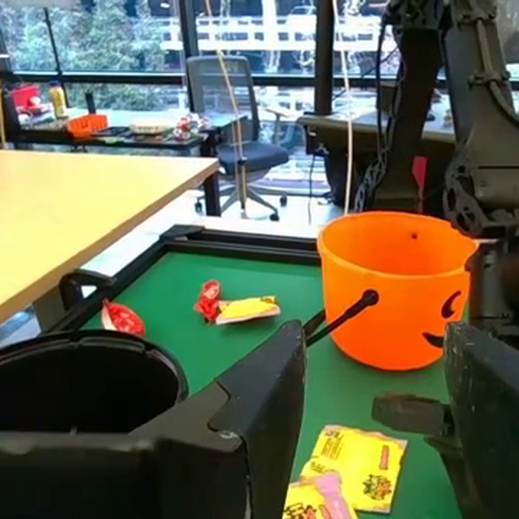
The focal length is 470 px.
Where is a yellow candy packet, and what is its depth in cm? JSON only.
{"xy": [359, 453], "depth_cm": 41.1}
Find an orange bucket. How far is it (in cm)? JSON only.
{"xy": [394, 253], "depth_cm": 60.2}
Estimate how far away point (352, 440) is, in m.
0.424
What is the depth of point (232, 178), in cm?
280.8
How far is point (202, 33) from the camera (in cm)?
325.4
